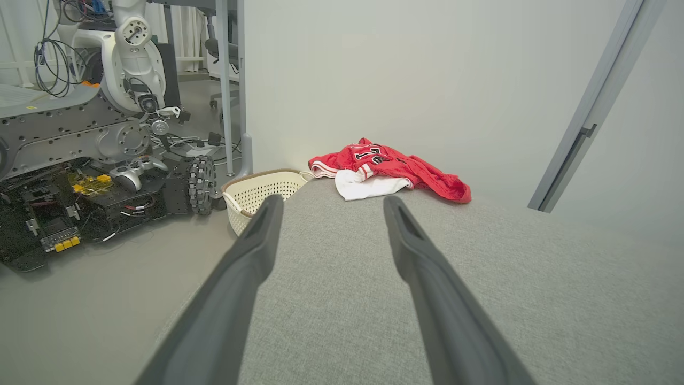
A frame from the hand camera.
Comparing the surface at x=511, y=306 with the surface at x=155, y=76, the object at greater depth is the surface at x=155, y=76.
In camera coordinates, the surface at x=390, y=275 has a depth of 28 centimeters.
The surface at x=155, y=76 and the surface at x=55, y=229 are 48 centimeters apart.
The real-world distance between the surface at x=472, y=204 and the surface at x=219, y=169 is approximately 111 centimeters.
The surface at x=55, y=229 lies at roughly 64 centimeters from the camera.
